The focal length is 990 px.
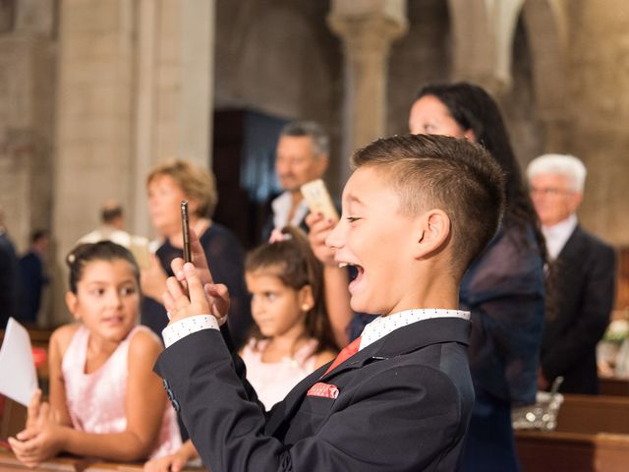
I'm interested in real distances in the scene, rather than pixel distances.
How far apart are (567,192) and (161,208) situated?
1.93m

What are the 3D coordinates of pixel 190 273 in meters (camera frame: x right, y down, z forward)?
(-0.21, 0.06, 1.67)

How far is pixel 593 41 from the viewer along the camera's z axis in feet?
56.0

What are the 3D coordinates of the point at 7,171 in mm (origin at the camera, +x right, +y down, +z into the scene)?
(-3325, -697, 10750)

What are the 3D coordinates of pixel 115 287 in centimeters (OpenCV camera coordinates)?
(-63, 16, 317)

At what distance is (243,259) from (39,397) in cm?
197

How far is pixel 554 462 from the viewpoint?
3.71 m

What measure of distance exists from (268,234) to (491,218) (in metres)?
2.72

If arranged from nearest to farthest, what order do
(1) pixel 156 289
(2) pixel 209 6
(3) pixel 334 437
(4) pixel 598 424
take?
1. (3) pixel 334 437
2. (1) pixel 156 289
3. (4) pixel 598 424
4. (2) pixel 209 6

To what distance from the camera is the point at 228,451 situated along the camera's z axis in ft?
4.99

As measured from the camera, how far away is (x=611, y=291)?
4.49m

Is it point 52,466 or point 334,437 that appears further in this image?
point 52,466

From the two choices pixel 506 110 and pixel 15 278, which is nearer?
pixel 15 278

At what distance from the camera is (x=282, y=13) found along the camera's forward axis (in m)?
17.2

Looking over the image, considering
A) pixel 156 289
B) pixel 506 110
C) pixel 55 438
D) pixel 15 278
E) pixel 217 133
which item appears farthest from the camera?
pixel 506 110

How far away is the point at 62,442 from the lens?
263 centimetres

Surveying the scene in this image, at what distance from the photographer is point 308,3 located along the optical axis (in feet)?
58.4

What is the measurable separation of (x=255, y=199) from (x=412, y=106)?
11.8 metres

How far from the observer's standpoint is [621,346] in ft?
24.8

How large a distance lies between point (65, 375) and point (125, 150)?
4.67 m

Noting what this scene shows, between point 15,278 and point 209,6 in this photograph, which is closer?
point 15,278

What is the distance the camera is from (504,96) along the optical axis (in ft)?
62.0

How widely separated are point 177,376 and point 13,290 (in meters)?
5.05
